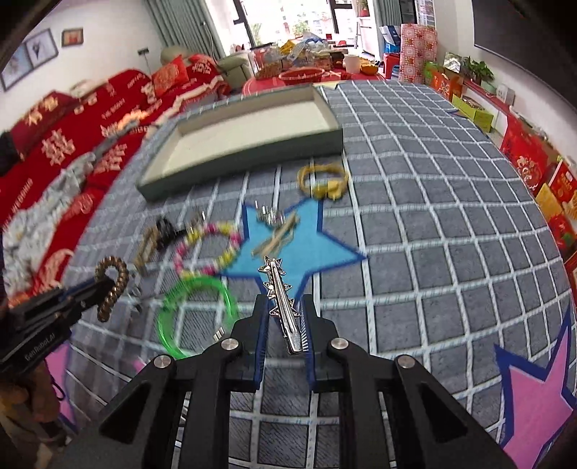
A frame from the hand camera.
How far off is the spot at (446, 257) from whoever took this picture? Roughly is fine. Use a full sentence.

In camera coordinates, the spot at (446, 257) has a depth of 152 millimetres.

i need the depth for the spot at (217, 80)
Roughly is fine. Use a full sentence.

From the viewpoint of this photo, the spot at (217, 80) is 1688 millimetres away.

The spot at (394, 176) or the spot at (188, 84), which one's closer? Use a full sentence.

Between the spot at (188, 84) and the spot at (394, 176), the one more in the foreground is the spot at (394, 176).

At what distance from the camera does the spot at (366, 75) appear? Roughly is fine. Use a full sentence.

Relative to the camera, the spot at (366, 75) sits at a depth of 744 millimetres.

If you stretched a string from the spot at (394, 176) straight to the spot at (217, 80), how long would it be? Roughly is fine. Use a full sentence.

From the spot at (394, 176) to the spot at (217, 80) it is 2293 millimetres.

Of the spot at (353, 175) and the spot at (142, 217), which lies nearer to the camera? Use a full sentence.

Looking at the spot at (353, 175) and the spot at (142, 217), the camera sits closer to the spot at (353, 175).

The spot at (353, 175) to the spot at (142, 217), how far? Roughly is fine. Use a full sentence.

A straight line from the spot at (353, 175) to the spot at (142, 217) would be 286 millimetres long.

